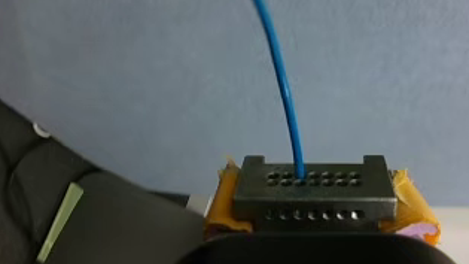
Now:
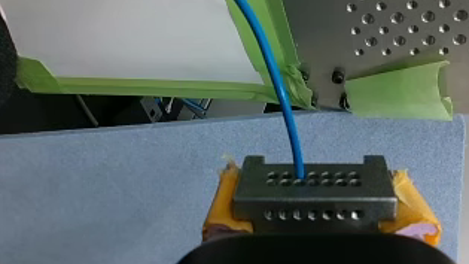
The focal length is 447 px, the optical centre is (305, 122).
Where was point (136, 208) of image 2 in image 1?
[174, 53]
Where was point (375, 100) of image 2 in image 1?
out of view
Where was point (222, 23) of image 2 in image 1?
out of view
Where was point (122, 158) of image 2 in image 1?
out of view
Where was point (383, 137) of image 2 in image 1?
out of view
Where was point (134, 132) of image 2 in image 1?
out of view
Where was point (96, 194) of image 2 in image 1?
[131, 38]
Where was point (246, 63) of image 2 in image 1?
out of view
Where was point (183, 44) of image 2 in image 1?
out of view
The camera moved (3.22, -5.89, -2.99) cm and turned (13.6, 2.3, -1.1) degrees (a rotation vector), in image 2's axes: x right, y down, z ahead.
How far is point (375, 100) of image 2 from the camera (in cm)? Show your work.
Match in image 1: out of view, so can't triangulate
Depth by eye ~ 36.0 cm
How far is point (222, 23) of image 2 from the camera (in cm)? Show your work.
Match in image 1: out of view, so can't triangulate
Depth by eye ~ 34.8 cm
